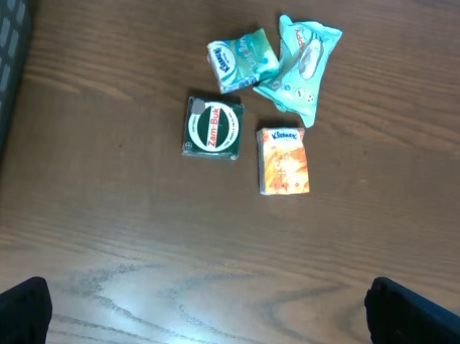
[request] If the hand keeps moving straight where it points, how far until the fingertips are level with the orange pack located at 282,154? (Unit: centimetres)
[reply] 26 cm more.
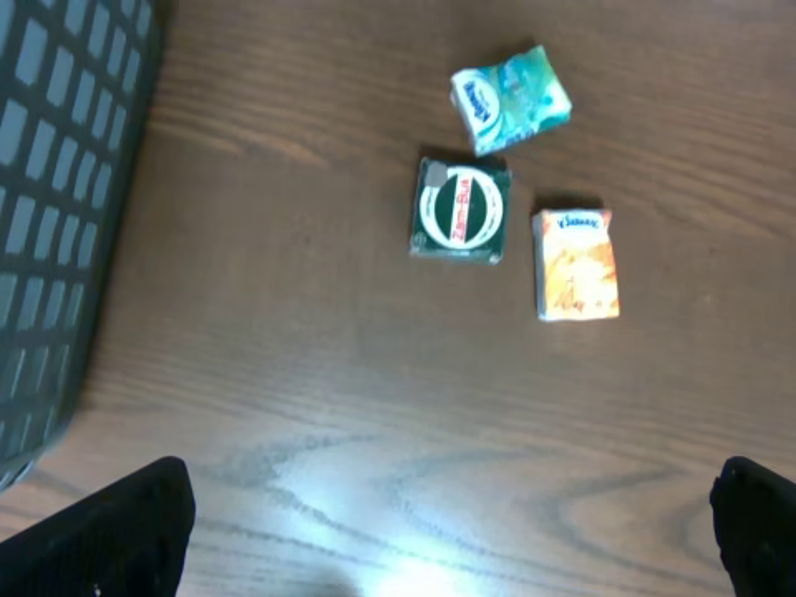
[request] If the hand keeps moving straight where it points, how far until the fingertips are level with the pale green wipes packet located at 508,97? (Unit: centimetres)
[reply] 31 cm more.
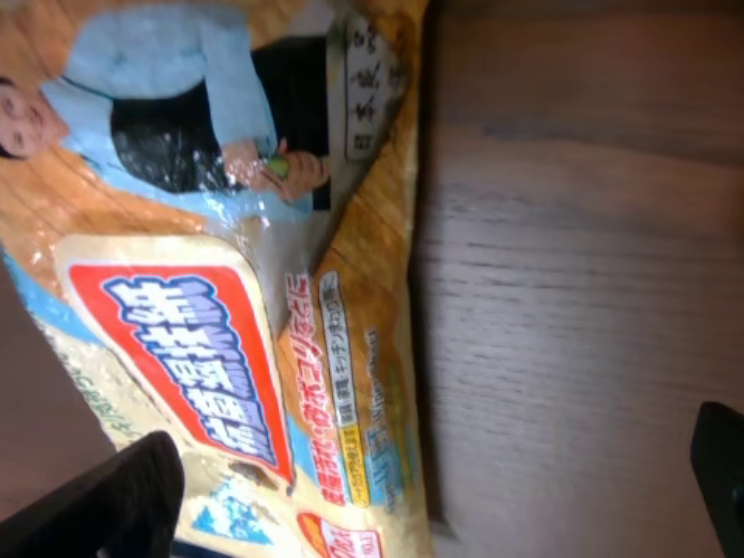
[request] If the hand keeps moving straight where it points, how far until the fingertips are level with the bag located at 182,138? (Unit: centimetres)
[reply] 3 cm more.
